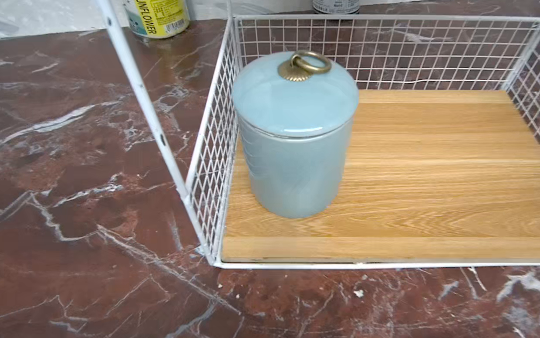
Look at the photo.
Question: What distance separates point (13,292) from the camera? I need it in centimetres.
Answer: 22.0 centimetres

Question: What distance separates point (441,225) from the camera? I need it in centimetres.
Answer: 21.7 centimetres

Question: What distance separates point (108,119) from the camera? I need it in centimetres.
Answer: 33.5 centimetres

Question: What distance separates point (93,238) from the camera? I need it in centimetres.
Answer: 24.4 centimetres

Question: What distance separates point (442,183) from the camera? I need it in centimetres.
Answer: 24.4 centimetres

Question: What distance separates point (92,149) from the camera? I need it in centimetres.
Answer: 30.8 centimetres

